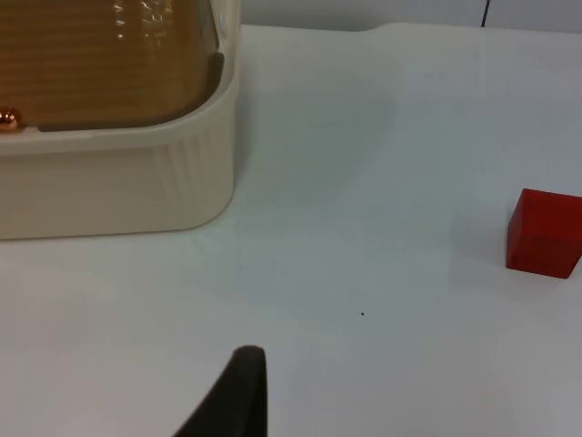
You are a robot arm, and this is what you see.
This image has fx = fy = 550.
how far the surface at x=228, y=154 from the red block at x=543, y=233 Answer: approximately 262 mm
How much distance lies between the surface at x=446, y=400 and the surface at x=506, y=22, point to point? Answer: approximately 514 mm
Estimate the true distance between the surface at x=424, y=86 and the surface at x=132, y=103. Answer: approximately 368 mm
